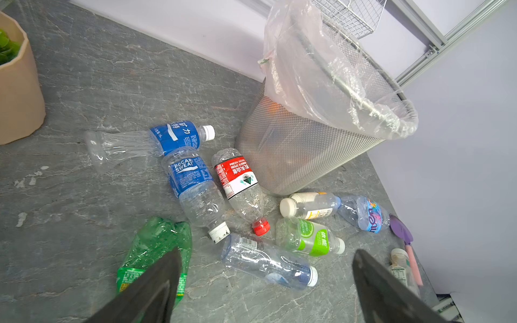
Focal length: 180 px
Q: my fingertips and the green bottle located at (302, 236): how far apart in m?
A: 0.285 m
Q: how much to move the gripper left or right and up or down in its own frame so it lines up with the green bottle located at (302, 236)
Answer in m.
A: right by 0.082 m, down by 0.195 m
